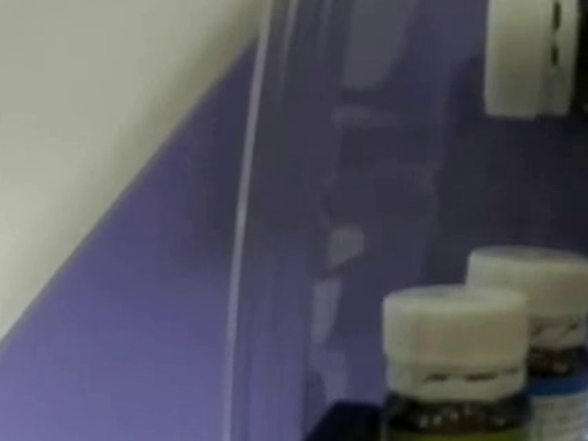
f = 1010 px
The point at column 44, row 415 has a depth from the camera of 7.7 inches.
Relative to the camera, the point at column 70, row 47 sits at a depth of 7.4 inches.
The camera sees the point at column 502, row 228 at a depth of 7.2 inches.
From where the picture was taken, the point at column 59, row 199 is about 7.5 inches away.
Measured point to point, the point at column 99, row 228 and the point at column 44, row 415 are 1.5 inches apart.
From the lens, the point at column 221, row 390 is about 7.6 inches away.
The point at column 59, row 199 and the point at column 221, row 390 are 1.8 inches apart.
